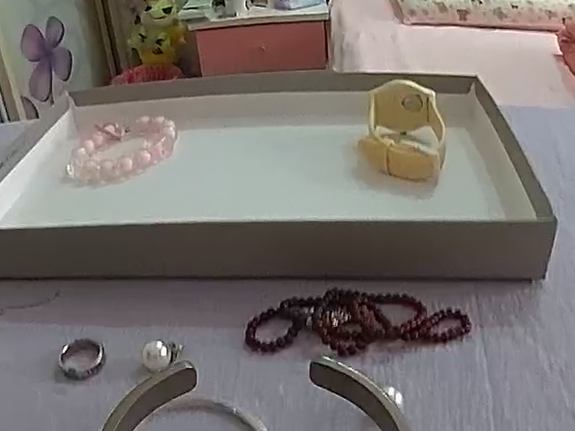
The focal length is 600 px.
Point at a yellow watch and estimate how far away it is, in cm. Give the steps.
Location: (401, 107)
Edges: (368, 120), (445, 140)
Span in the image = sqrt((445 - 368)**2 + (140 - 120)**2) = 80 px
Actual span ~ 5.5 cm
Distance from the camera = focal length * actual span / span in the image = 600 * 5.5 / 80 = 41.2 cm
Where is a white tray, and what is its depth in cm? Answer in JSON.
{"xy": [267, 186], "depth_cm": 36.0}
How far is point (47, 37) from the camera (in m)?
1.721
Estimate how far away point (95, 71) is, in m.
2.102
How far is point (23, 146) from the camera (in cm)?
39.4
